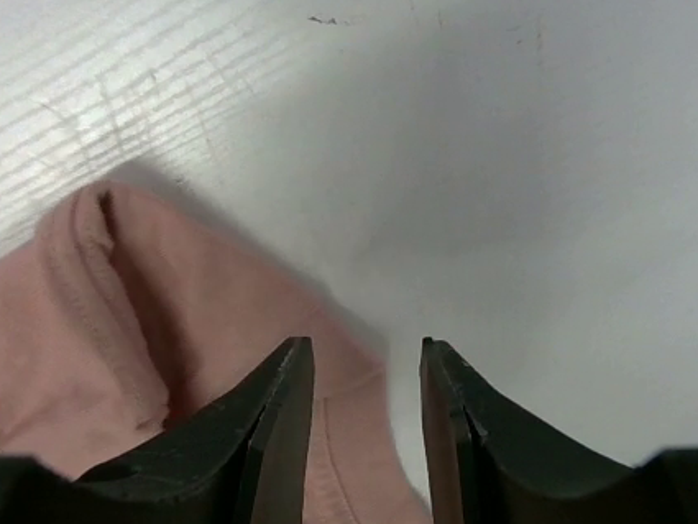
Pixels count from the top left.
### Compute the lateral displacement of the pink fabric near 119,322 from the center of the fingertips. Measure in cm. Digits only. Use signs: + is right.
-6.5

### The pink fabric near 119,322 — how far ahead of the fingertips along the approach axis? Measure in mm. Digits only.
17

